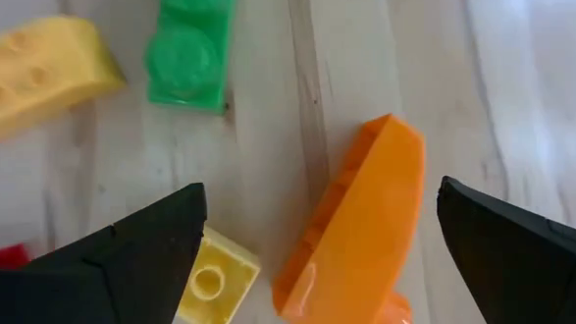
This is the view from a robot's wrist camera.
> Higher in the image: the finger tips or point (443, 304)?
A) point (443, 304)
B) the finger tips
B
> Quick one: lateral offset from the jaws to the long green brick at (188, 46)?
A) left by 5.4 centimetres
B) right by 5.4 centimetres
A
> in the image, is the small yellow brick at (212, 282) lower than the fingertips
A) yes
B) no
A
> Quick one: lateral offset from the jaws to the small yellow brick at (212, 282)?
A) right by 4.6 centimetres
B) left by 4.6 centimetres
B
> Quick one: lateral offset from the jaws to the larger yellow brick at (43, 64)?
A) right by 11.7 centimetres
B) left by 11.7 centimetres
B
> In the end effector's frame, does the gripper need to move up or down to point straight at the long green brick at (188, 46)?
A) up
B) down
A
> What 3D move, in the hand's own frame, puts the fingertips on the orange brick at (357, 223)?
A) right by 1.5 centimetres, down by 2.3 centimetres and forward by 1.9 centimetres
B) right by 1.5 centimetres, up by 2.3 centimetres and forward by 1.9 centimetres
A
